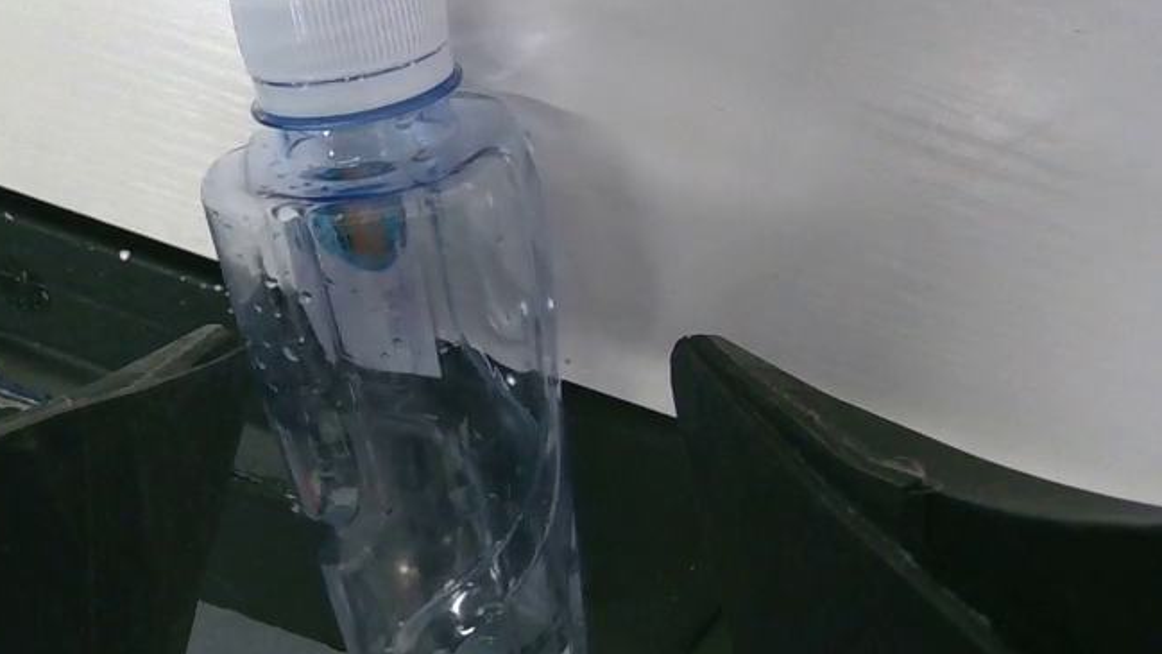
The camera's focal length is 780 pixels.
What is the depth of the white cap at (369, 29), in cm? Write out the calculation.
Physical size ≈ 3.3 cm
Opposite edges: (243, 57), (446, 13)
Apparent size = sqrt((446 - 243)^2 + (57 - 13)^2) = 208 px
Depth = focal length * physical size / apparent size = 780 * 3.3 / 208 = 12.4 cm
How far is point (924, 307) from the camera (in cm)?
15.5
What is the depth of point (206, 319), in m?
0.193
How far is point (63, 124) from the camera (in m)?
0.172
